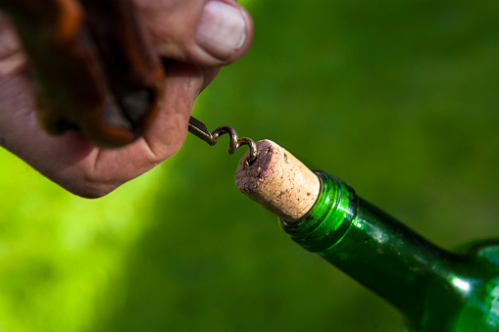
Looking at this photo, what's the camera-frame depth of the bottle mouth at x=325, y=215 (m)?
0.28 meters

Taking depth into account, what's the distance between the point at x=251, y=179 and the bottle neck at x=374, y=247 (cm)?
6 centimeters

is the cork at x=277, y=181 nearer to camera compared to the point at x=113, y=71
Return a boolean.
false

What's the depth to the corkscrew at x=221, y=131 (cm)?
29 centimeters

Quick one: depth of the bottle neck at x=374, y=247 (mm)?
295 millimeters

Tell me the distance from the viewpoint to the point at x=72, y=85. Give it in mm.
200 millimeters

